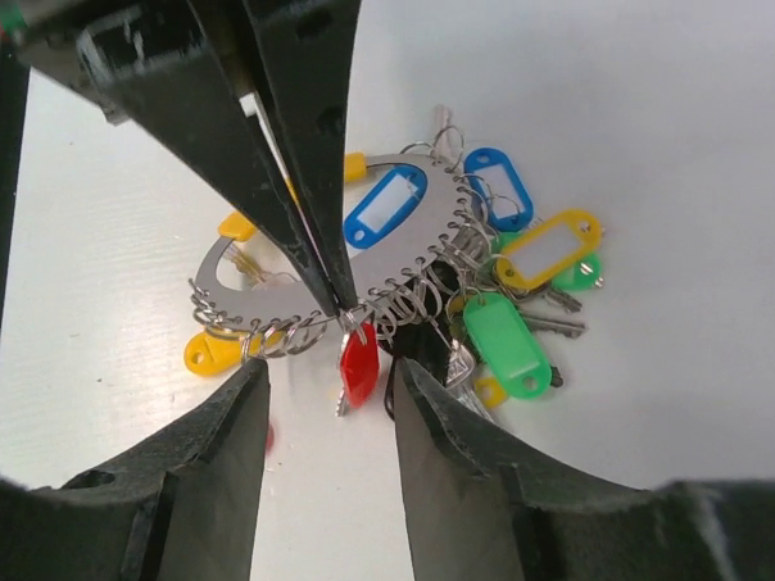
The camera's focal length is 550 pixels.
<question>Suppose the picture is reflected across a vertical line. Would the red-tagged key near column 361, row 366 then sit to the right or left of the yellow-tagged key near column 553, row 244?</question>
<answer>Right.</answer>
<question>Reading the photo left to right like a line of English text, do you come to the yellow-tagged key near column 553, row 244 after or before the photo's centre?</question>
<answer>After.</answer>
<question>If a vertical line is drawn on the image halfway between the yellow tag near column 493, row 396 and the red-tagged key near column 361, row 366, is the red-tagged key near column 361, row 366 to its right or left?</question>
<answer>Left.</answer>
